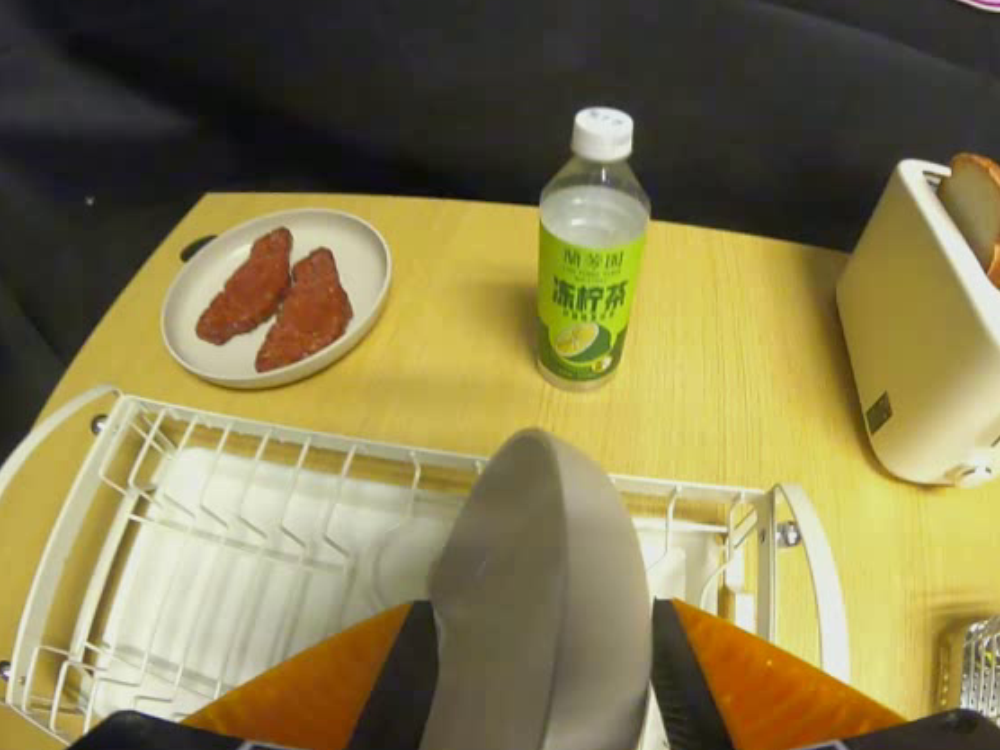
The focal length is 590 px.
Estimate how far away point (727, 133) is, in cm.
48.5
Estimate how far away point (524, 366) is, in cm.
40.5
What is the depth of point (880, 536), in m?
0.33
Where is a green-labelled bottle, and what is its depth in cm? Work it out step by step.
Pixel: (589, 252)
Endpoints: (537, 244), (645, 246)
Apparent size = √((645 − 537)² + (246 − 244)²) = 108 px
True size ≈ 5.7 cm
Depth = focal length × true size ÷ apparent size = 590 × 5.7 ÷ 108 = 31.1 cm
